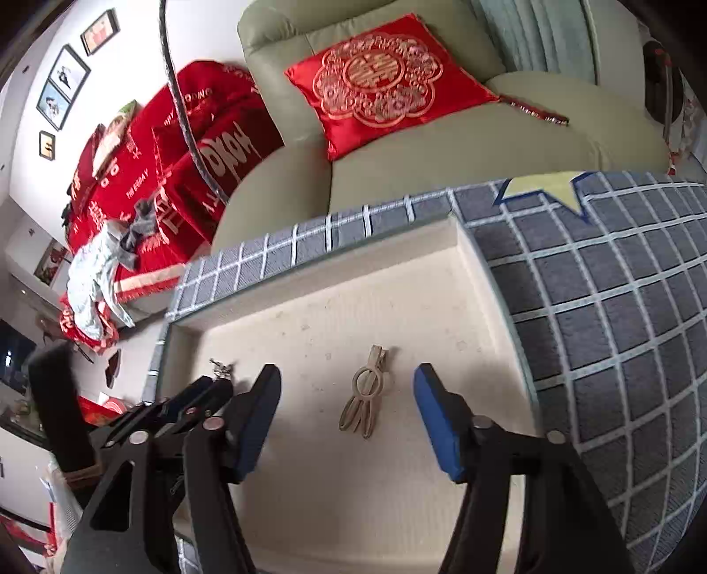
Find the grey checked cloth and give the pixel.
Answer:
[619,309]

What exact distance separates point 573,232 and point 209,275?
386 millimetres

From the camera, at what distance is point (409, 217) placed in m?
0.219

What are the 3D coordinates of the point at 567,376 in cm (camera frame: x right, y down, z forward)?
(12.5, 4.2, 11.2)

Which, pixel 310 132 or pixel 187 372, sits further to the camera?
pixel 310 132

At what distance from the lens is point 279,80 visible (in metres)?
0.609

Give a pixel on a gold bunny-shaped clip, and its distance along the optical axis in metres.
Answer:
(365,398), 0.155 metres

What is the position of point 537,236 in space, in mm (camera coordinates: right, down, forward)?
(140, -47, 158)

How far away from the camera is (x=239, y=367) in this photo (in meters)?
0.215

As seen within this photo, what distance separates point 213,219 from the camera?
26.31 inches

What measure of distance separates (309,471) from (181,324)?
0.201 metres

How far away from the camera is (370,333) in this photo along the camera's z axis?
179 mm

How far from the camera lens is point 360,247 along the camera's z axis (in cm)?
18.2

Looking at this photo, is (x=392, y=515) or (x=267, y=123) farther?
(x=267, y=123)

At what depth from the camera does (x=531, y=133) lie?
30.7 cm

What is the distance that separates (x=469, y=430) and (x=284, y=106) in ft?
2.989

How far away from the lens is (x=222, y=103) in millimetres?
855

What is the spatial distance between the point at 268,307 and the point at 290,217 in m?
0.247
